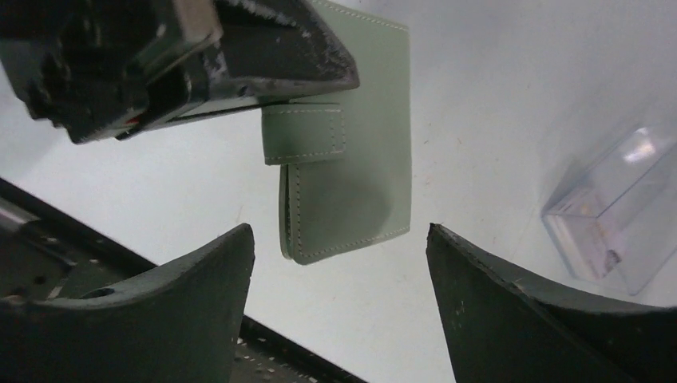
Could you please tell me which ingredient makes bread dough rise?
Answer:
Yeast
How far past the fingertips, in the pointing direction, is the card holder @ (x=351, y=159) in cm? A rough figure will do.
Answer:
2 cm
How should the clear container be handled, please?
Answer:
Please grip it gently by its sides so the plastic doesn't crack or get scratched.
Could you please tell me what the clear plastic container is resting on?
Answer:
It is resting on a pale, whitish surface.
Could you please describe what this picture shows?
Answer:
A green stitched item like a wallet or card holder is partly covered by a black device above a pale surface, with a clear plastic container to the right and two dark gripper fingers in front.
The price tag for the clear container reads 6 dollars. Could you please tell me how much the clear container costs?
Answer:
6 dollars
